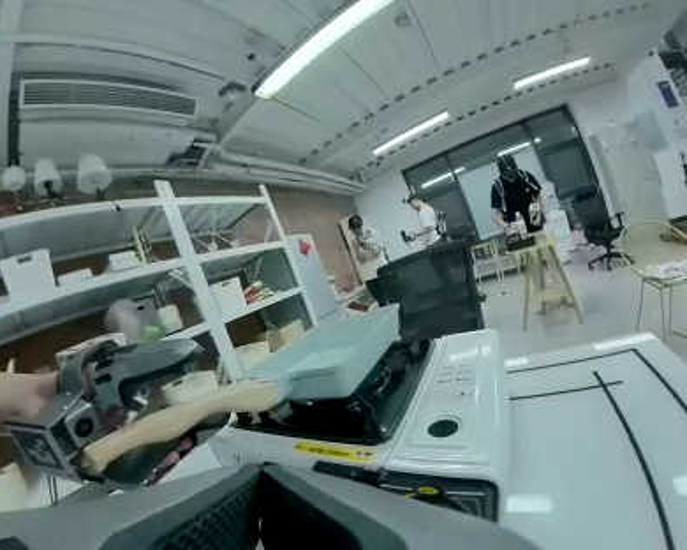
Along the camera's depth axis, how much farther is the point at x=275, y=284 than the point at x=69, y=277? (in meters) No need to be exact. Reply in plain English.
1.6 metres more distance.
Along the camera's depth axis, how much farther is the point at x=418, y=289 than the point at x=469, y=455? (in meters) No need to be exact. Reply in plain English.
1.3 metres more distance.
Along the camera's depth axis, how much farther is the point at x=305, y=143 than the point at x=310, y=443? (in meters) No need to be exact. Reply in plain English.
3.5 metres more distance.
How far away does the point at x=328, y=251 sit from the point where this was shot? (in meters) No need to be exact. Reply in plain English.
Approximately 4.3 metres.
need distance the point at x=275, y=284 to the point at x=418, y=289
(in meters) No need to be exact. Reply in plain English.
It's about 1.4 metres.
